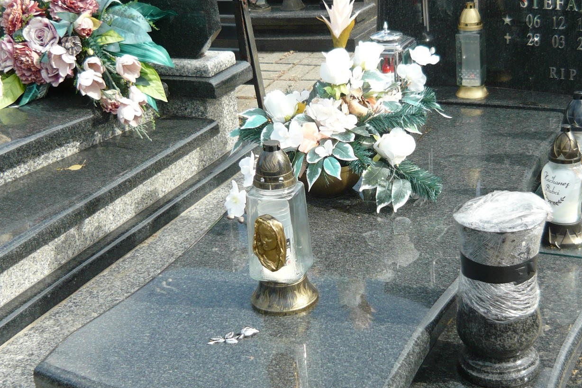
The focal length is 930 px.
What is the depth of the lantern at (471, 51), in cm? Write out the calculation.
Endpoints: (471, 1), (472, 100)
Physical size: about 33.4 cm
Size in the image = sqrt((472 - 471)^2 + (100 - 1)^2) = 99 px
Distance from the camera = focal length * physical size / size in the image = 930 * 33.4 / 99 = 313.8 cm
